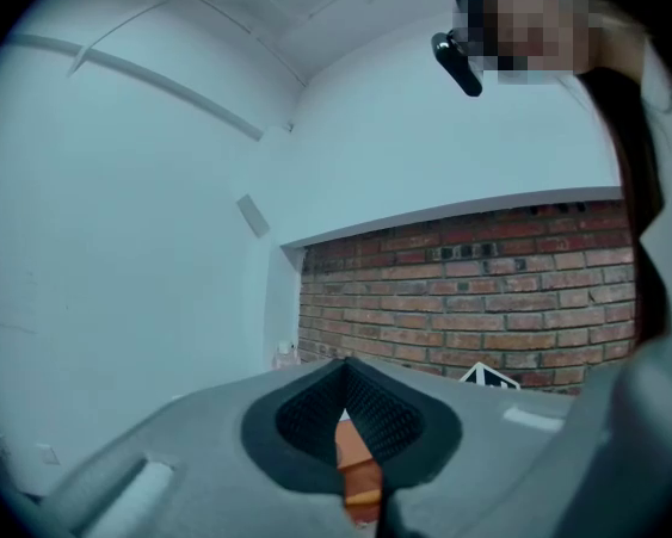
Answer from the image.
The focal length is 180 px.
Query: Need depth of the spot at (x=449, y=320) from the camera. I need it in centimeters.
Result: 51.8
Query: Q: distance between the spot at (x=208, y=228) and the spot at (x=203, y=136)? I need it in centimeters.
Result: 52.0
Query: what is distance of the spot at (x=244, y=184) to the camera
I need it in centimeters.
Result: 91.2
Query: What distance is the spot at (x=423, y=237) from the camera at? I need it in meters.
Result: 0.622
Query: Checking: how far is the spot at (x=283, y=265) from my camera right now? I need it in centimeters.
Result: 93.3
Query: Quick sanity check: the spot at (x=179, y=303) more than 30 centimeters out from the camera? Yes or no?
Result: Yes
